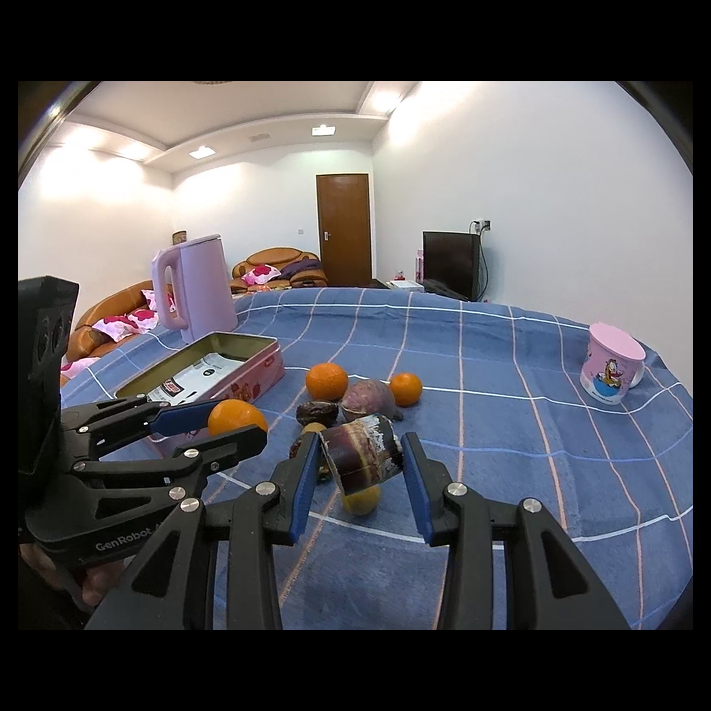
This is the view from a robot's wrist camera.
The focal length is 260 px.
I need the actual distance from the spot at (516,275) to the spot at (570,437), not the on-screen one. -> 136.3 cm
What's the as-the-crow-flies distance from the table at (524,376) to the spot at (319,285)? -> 324.2 cm
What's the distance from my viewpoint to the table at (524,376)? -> 30.0 cm
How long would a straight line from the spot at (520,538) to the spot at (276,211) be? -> 455.2 cm
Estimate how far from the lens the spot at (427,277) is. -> 205.0 cm
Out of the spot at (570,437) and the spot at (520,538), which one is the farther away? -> The spot at (570,437)
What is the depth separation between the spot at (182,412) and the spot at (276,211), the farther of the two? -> 335.2 cm
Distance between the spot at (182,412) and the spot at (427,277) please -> 219.8 cm
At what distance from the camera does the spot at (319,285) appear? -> 324.5 cm
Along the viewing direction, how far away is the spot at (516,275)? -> 120.1 cm
